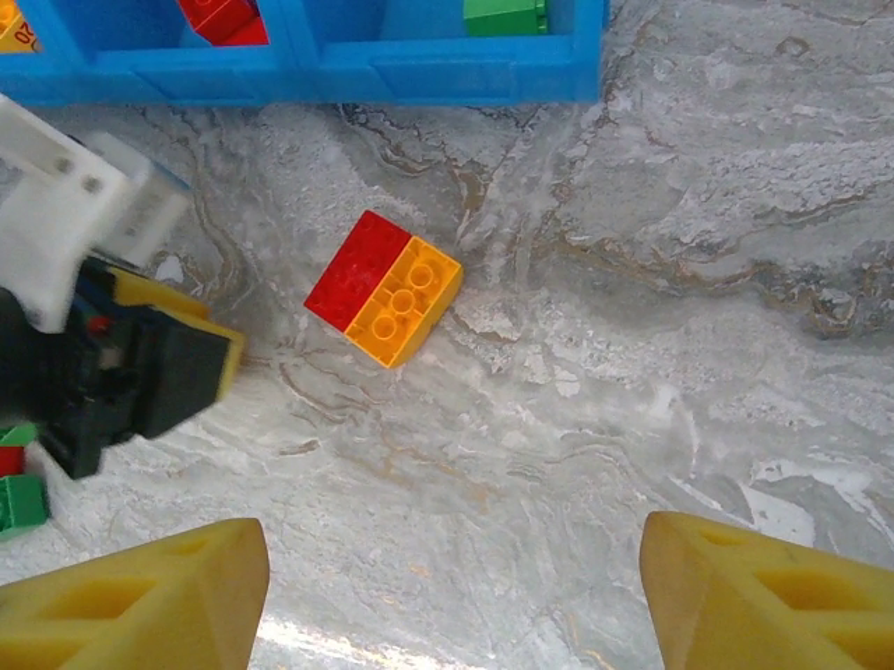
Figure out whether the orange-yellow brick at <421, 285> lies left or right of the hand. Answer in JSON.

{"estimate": "left"}

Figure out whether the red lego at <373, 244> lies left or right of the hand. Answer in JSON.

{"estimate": "left"}

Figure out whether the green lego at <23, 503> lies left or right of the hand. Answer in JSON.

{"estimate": "left"}

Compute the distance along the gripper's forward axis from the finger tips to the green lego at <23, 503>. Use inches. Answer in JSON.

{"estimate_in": 7.0}

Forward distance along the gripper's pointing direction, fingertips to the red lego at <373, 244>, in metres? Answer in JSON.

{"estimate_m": 0.216}

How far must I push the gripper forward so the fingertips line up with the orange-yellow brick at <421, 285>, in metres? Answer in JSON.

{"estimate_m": 0.197}

